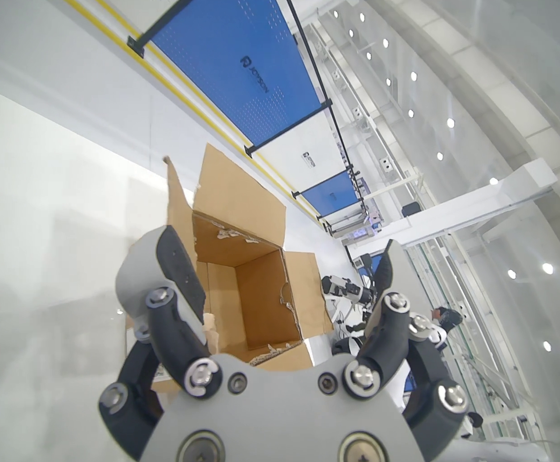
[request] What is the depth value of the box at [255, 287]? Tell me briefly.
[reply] Approximately 0.59 metres.
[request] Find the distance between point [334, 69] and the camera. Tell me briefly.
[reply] It's 6.72 metres away.
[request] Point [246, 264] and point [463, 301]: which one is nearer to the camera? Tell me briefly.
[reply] Pretty sure it's point [246, 264].
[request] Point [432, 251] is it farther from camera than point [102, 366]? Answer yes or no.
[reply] yes
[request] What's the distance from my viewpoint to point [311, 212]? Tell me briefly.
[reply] I'd say 4.46 metres.
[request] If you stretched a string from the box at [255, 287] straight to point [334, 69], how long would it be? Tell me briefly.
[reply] Best guess: 8.34 metres.
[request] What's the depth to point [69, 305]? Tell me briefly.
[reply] The camera is 0.28 metres from point [69, 305].
